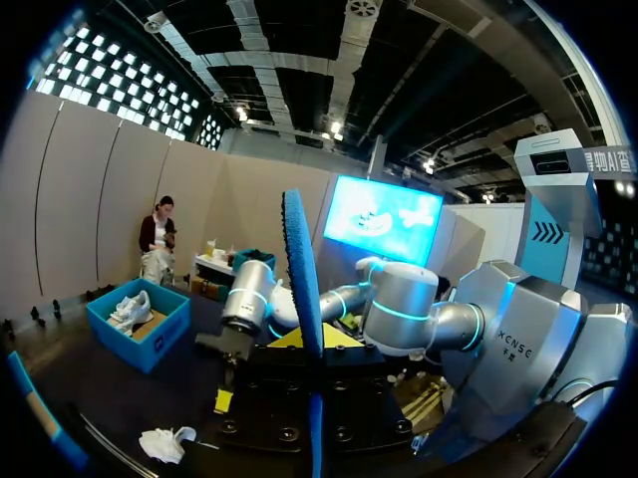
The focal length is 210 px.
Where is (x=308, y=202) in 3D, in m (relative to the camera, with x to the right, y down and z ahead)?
(-0.100, -0.471, 2.369)

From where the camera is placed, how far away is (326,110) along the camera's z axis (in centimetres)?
481.4

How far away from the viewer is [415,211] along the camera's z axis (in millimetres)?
1664

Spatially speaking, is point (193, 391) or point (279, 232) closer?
point (193, 391)

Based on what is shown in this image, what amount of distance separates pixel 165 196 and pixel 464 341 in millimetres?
2692

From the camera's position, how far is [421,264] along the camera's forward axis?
5.453ft

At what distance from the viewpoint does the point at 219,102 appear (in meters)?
4.89

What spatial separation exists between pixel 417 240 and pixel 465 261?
4.205ft

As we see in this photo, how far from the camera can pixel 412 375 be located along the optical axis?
1798mm

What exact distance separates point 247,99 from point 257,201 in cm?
464.0

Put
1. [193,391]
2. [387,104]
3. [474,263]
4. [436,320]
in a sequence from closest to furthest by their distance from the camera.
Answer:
[436,320]
[193,391]
[474,263]
[387,104]

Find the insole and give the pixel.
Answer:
(301, 270)

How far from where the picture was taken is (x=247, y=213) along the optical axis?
2.49 metres

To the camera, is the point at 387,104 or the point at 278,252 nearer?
the point at 278,252

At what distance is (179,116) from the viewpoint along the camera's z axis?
13.566ft

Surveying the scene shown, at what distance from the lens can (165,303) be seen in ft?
2.40

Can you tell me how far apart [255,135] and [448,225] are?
656.4 centimetres

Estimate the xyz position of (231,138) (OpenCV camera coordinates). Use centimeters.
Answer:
(-299.0, -368.0, 628.7)
